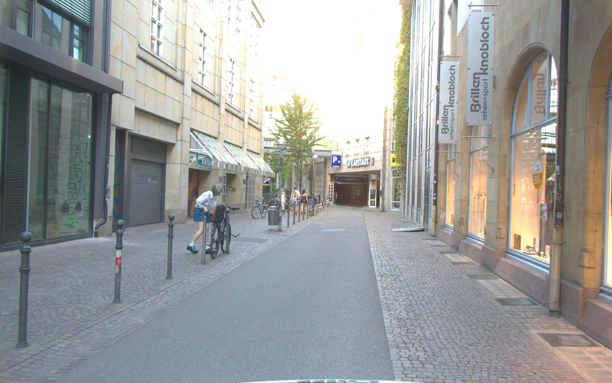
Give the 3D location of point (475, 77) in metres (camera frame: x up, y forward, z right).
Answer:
(2.11, 10.25, 3.28)

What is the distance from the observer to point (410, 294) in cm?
769

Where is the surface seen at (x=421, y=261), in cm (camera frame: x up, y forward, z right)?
(-153, 1129, 243)

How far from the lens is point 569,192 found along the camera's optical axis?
254 inches

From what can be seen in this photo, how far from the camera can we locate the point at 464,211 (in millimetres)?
13610

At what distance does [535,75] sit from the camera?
31.4 feet

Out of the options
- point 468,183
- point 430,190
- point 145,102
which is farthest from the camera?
point 430,190

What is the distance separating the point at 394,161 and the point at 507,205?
25.5 meters

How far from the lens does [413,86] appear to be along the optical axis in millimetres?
28450

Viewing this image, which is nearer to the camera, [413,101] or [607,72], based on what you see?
[607,72]

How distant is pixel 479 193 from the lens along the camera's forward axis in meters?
13.6

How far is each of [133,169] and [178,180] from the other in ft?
9.04

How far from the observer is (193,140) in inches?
892

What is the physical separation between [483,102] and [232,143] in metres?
20.1

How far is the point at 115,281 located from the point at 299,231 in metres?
12.7

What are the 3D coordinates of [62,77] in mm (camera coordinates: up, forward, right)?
(2485, 12135, -5864)

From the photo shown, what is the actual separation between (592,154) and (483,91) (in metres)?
4.57

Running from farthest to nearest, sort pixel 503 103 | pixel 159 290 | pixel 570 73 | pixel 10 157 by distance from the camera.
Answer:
pixel 10 157, pixel 503 103, pixel 159 290, pixel 570 73

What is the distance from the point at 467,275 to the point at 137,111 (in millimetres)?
12285

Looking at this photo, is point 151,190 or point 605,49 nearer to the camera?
point 605,49

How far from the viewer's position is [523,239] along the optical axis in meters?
9.69

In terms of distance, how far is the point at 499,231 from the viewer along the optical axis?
386 inches

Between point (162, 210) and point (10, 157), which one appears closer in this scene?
point (10, 157)
